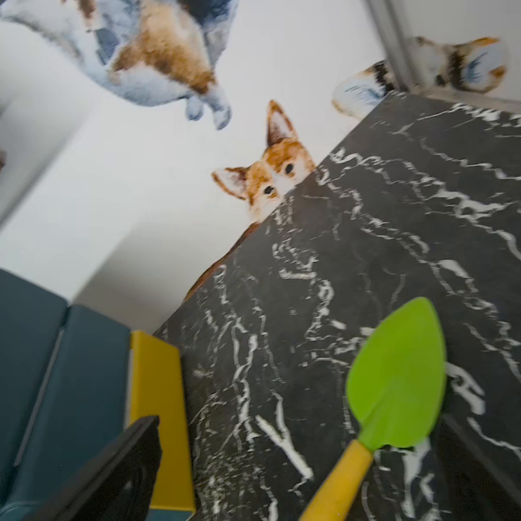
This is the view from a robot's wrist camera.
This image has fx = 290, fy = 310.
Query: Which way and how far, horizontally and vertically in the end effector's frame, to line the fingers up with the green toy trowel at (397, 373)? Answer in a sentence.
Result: The gripper should go 7.3 centimetres right and 8.0 centimetres down.
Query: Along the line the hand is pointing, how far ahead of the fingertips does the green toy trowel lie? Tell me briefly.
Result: Approx. 10.2 centimetres.
